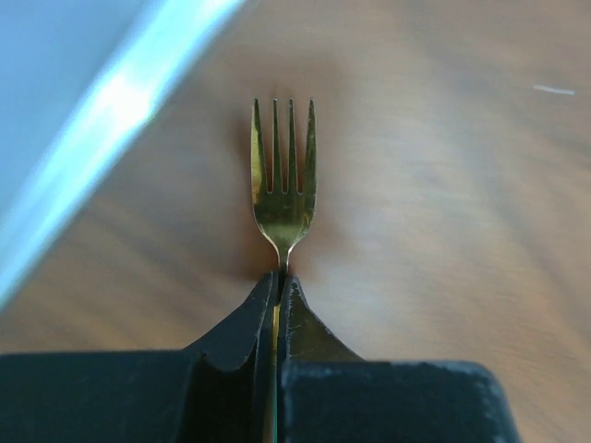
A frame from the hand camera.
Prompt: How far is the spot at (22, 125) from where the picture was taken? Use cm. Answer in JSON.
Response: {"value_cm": 12.4}

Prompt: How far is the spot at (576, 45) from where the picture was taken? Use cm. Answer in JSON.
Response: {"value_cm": 12.7}

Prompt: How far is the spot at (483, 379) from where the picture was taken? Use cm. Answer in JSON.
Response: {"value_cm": 3.3}

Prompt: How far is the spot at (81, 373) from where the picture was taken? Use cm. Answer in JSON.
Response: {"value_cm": 3.2}

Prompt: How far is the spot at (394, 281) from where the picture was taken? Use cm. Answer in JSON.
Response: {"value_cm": 15.7}

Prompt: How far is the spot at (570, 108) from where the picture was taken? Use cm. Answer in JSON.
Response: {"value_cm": 13.4}

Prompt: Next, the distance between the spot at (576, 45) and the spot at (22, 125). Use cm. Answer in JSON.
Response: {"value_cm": 19.7}

